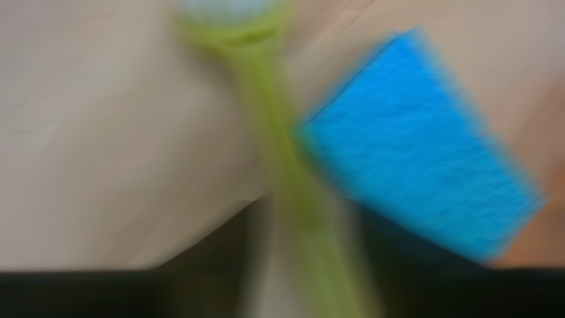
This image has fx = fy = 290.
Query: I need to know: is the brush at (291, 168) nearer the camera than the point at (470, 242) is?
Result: Yep.
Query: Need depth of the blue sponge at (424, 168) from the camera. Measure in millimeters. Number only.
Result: 120
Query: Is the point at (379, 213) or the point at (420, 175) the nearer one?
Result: point at (379, 213)
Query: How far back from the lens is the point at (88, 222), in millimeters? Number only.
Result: 106
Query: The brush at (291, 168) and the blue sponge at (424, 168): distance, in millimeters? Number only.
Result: 59
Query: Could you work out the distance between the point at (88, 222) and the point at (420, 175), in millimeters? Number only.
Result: 132
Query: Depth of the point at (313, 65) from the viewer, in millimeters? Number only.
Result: 124
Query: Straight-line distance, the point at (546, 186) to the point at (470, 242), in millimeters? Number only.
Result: 69
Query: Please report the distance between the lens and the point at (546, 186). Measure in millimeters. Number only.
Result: 153
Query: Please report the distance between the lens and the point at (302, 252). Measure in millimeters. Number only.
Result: 112
